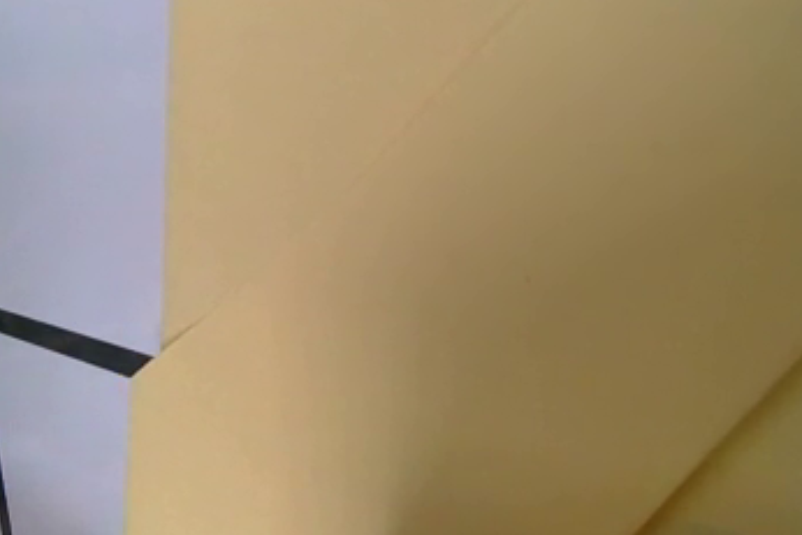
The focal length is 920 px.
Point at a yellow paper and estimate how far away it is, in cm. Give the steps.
Pixel: (601, 237)
Edge pixels: (466, 60), (780, 371)
Size in the image = sqrt((780 - 466)^2 + (371 - 60)^2) = 442 px
True size ≈ 3.3 cm
Depth = focal length * true size / size in the image = 920 * 3.3 / 442 = 6.9 cm
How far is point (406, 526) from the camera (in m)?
0.09
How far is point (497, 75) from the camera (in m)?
0.07
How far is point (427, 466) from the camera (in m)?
0.09
